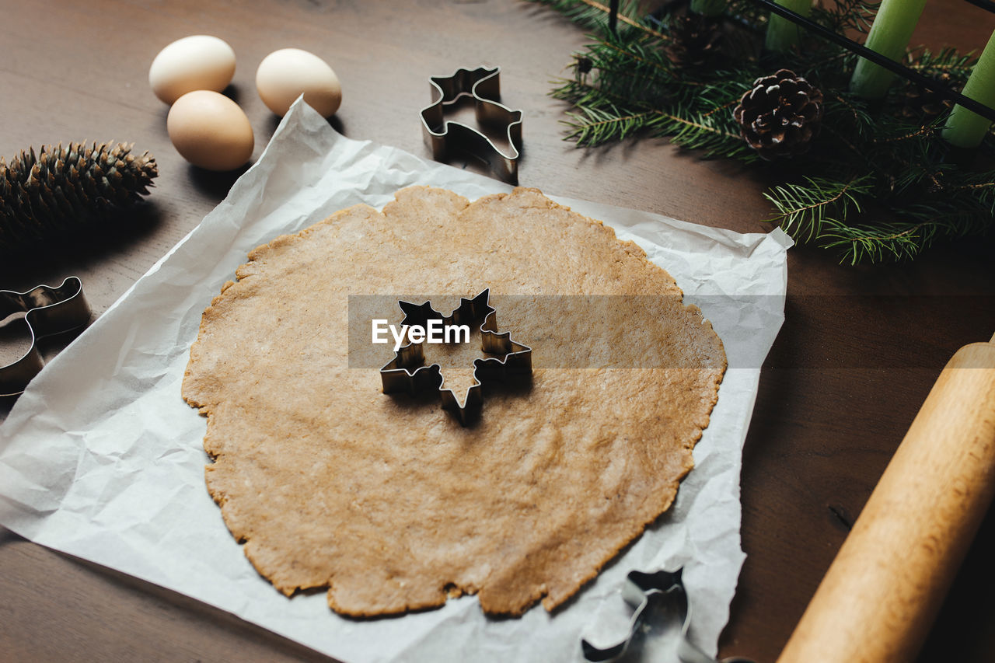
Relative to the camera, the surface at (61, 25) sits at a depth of 0.679 metres.
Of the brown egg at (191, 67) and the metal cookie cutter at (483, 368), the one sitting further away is the brown egg.
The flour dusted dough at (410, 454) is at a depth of 0.463 metres.
